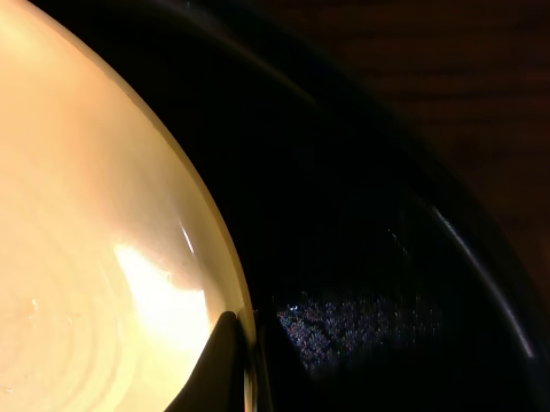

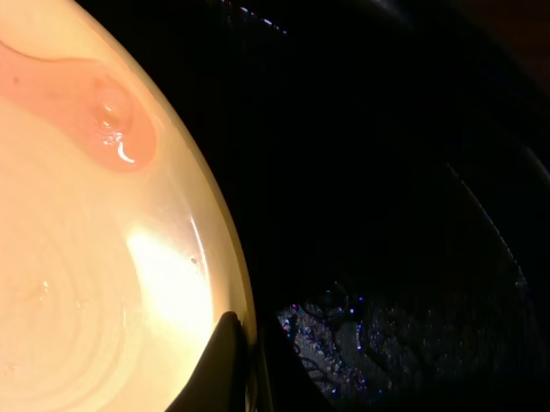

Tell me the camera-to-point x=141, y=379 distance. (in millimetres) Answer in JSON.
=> {"result_mm": 104}
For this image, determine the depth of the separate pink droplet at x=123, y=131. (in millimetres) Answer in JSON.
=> {"result_mm": 86}
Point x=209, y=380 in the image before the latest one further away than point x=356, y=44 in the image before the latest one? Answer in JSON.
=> {"result": false}
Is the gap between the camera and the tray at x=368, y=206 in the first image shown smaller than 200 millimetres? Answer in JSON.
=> {"result": true}
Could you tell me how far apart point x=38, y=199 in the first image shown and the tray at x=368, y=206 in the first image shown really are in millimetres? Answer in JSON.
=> {"result_mm": 89}
